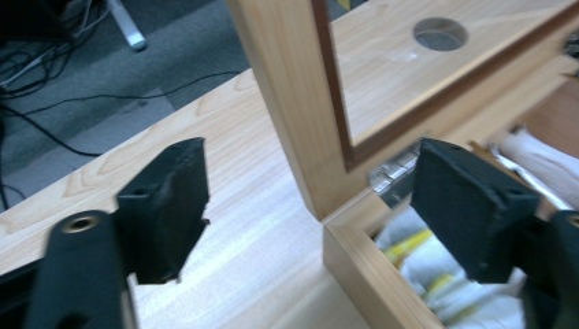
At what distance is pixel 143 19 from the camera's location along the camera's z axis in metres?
1.471

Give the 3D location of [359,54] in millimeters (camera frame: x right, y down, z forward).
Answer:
(66, -104, 280)

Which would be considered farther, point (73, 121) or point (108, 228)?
point (73, 121)

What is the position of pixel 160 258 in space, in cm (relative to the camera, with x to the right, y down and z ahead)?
(-3.2, 2.3, 7.3)

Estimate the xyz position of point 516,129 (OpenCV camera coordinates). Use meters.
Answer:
(0.128, -0.020, 0.165)

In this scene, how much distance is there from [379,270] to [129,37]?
1593 mm

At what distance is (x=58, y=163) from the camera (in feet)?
3.547

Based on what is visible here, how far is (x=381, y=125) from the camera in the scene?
129mm

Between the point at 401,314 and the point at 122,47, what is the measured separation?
5.355 ft

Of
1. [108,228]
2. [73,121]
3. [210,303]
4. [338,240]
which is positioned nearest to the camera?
[108,228]

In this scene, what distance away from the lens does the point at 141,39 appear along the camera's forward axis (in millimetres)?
1347

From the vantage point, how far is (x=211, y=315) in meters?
0.180

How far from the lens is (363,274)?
0.115 metres

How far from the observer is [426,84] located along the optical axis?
254mm

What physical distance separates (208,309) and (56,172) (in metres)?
1.188

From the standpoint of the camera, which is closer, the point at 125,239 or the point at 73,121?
the point at 125,239

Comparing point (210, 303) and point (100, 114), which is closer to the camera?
point (210, 303)

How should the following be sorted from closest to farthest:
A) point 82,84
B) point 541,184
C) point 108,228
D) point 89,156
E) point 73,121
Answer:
point 108,228, point 541,184, point 89,156, point 73,121, point 82,84

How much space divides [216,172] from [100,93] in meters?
1.288

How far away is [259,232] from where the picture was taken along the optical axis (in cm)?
20.3

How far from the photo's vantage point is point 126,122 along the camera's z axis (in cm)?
114.7

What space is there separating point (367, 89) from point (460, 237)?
19.8cm

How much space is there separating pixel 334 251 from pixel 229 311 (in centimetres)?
8.7
